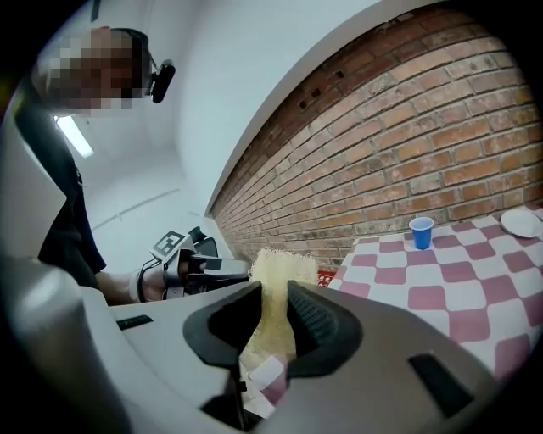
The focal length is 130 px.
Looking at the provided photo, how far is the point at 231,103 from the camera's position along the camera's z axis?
56.6cm

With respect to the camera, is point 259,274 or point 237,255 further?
point 237,255

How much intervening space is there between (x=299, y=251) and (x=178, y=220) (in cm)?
238.4

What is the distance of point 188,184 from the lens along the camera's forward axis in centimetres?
238.9

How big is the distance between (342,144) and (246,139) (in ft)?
1.687

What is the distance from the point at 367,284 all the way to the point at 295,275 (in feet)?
1.016

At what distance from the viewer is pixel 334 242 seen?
0.629 m

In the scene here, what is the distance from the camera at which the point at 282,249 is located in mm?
1036

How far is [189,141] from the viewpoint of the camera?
4.559 feet

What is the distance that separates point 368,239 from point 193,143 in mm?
1859

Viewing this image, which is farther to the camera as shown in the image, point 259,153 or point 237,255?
point 237,255

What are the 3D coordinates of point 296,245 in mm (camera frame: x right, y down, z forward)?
(166, 184, 873)

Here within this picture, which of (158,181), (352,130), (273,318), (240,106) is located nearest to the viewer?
(273,318)

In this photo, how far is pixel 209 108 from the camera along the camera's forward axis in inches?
29.05

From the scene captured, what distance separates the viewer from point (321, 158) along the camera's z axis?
20.21 inches

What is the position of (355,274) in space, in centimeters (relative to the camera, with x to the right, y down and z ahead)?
(25.7, 17.1, 33.9)

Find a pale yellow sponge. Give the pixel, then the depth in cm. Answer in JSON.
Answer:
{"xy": [277, 275], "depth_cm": 11.6}

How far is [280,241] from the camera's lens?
39.42 inches
